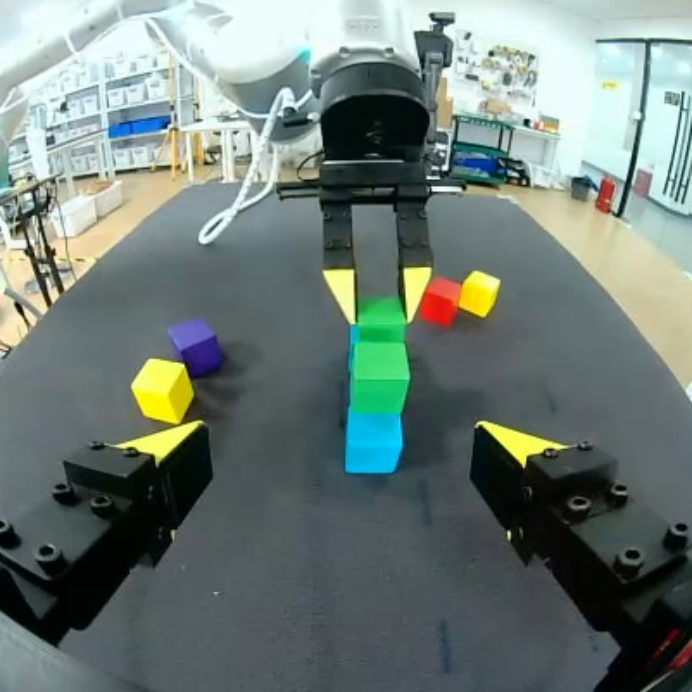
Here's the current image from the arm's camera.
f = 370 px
Q: Quick one: depth of the green cube at (x=380, y=373) (centimeters)?
A: 18.9
Q: Quick one: depth of the purple cube at (x=192, y=337) (centimeters)?
A: 24.7
Q: Quick one: depth of the red cube at (x=440, y=295) (centimeters)?
A: 32.1
Q: Quick one: depth of the yellow cube at (x=161, y=385) (centimeters)?
A: 20.3
Q: What would you say the width of the green cube at (x=380, y=373) is (centimeters)?
A: 2.9
Q: What's the spatial distance between the yellow cube at (x=161, y=385) and the red cube at (x=440, y=295) (centimeters)?
A: 23.8
